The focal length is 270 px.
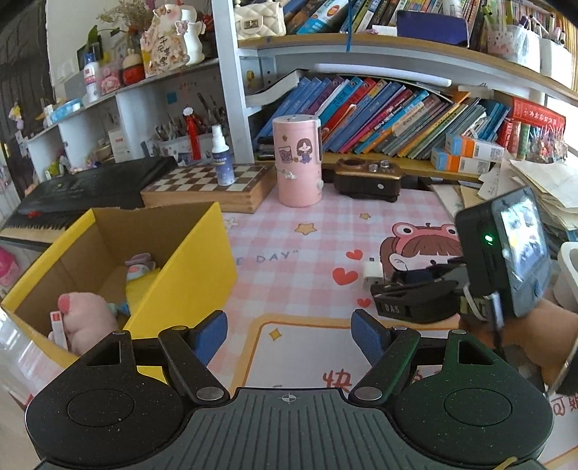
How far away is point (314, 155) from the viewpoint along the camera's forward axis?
44.1cm

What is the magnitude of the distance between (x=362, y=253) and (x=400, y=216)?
13.2 centimetres

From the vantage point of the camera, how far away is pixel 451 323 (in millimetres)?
266

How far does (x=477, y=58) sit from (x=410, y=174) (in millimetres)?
315

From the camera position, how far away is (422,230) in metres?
0.413

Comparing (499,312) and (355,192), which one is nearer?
(499,312)

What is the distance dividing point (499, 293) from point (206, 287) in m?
0.262

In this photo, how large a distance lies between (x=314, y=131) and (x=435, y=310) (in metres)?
0.341

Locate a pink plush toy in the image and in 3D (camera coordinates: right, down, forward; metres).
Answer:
(88,318), at (-0.216, 0.074, 0.222)

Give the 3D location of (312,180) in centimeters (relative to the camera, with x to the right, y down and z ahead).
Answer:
(3.9, -12.1, 46.9)

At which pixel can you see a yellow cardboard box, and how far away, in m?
[188,268], 0.234 m

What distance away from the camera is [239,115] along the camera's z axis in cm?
52.1

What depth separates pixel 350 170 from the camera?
19.23 inches

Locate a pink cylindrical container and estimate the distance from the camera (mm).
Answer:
[298, 158], 438 mm

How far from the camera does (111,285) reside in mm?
360

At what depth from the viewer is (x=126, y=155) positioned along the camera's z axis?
739 millimetres

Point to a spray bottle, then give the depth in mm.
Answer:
(221, 155), 455 mm

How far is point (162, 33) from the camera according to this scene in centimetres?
40.5

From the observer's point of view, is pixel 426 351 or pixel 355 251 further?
pixel 355 251

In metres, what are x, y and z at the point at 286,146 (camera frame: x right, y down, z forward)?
(-0.007, -0.171, 0.430)

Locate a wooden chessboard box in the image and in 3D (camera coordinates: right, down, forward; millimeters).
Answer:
(209,188), at (-155, -116, 493)

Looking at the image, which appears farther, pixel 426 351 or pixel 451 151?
pixel 451 151
